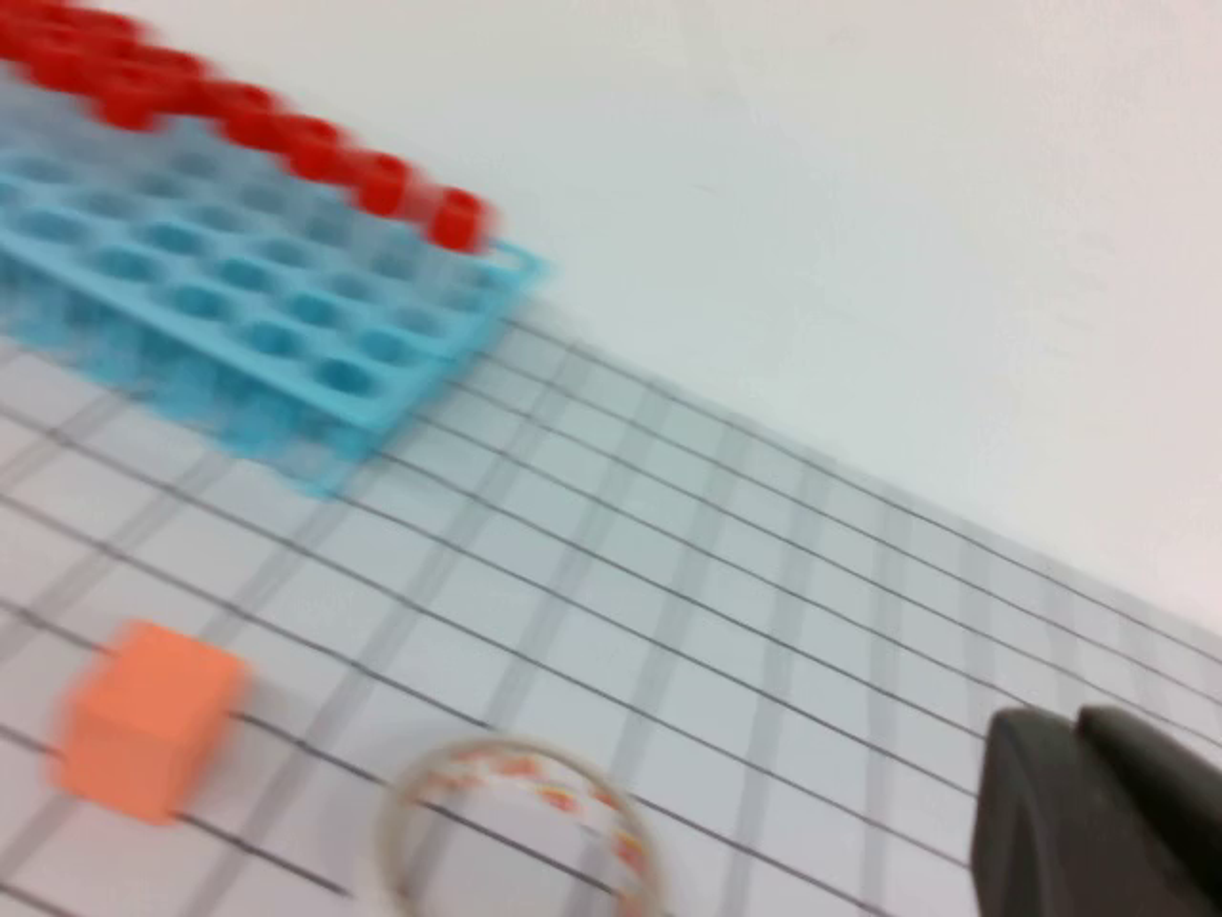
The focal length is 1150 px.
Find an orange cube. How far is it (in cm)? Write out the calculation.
Pixel: (151, 717)
Opposite edges: (108, 808), (183, 635)
Size in pixels = √((183 - 108)² + (808 - 635)²) = 189 px
True size ≈ 5.2 cm
Distance from the camera = focal length × true size / size in pixels = 1150 × 5.2 / 189 = 31.6 cm
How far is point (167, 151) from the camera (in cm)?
52.7
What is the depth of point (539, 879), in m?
0.367
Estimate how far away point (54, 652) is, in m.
0.364
